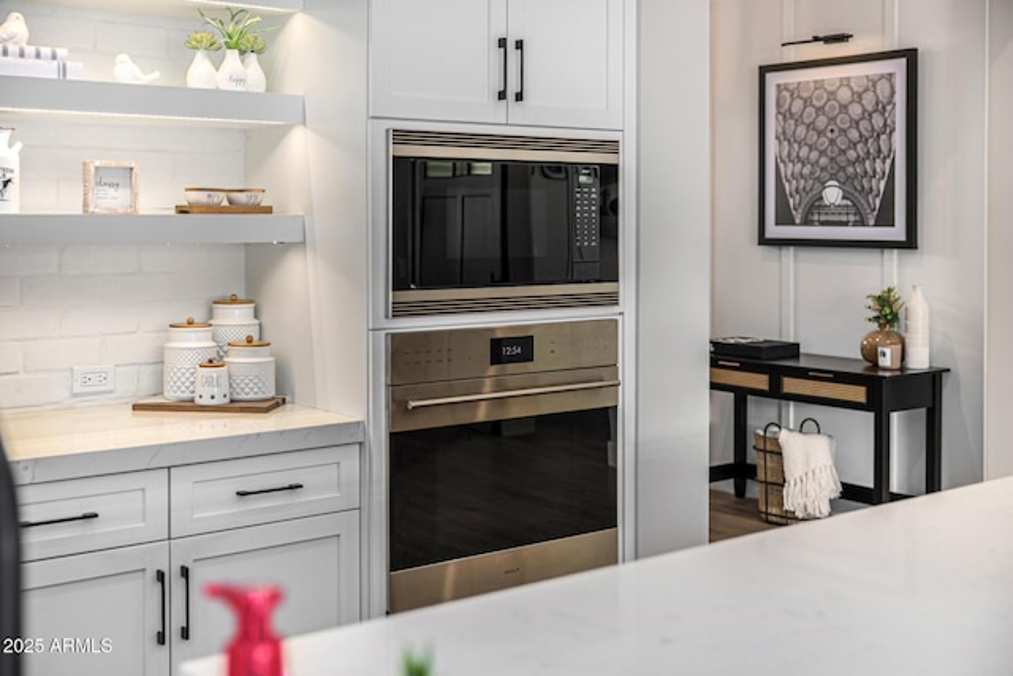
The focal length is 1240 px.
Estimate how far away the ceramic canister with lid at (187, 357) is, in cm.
344.9
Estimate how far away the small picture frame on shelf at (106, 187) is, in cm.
324.6
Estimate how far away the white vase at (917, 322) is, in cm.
532.0
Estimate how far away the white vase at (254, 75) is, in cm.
338.7
